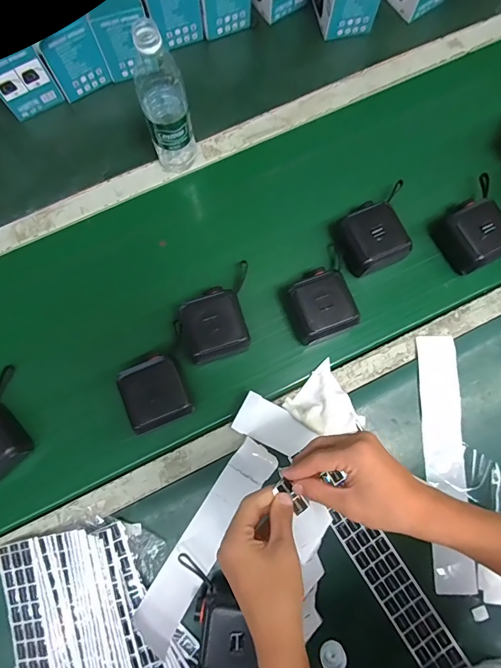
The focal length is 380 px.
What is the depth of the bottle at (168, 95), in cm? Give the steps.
Edges: (139, 20), (184, 171)
Actual size ≈ 22.2 cm
Apparent size = √((184 - 139)² + (171 - 20)²) = 158 px
Depth = focal length · actual size / apparent size = 380 · 22.2 / 158 = 53.4 cm
